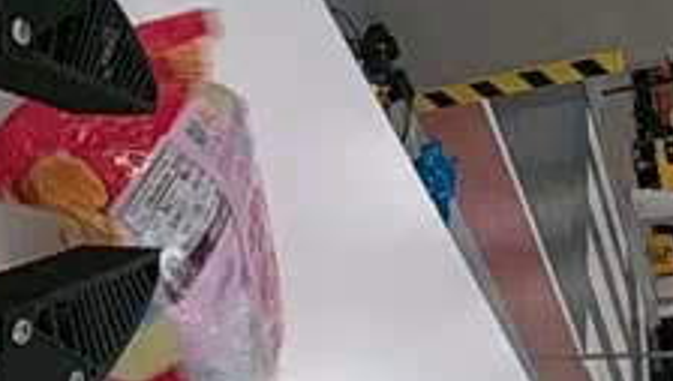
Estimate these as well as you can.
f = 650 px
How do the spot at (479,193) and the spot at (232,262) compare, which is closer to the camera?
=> spot at (232,262)
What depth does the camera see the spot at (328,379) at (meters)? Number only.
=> 0.51
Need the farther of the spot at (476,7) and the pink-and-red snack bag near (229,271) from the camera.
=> spot at (476,7)
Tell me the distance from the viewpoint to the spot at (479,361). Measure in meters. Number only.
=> 0.79
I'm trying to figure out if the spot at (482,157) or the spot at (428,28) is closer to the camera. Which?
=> spot at (428,28)
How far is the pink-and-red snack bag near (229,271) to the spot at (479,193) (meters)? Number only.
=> 3.23
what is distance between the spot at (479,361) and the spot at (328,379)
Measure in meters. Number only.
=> 0.34
